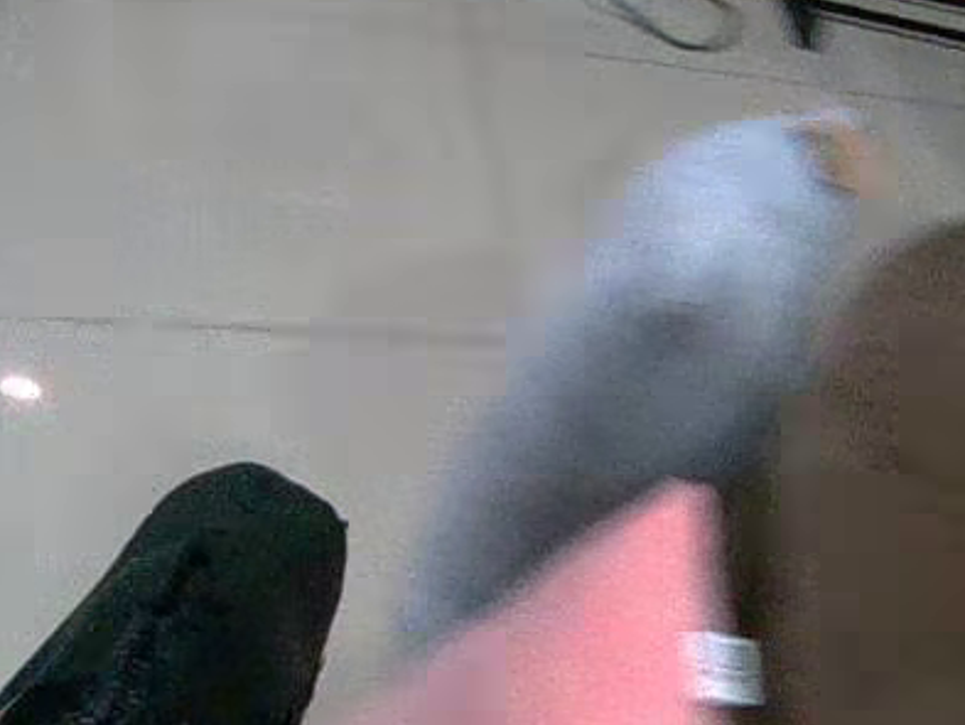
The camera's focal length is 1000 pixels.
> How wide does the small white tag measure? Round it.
about 1in
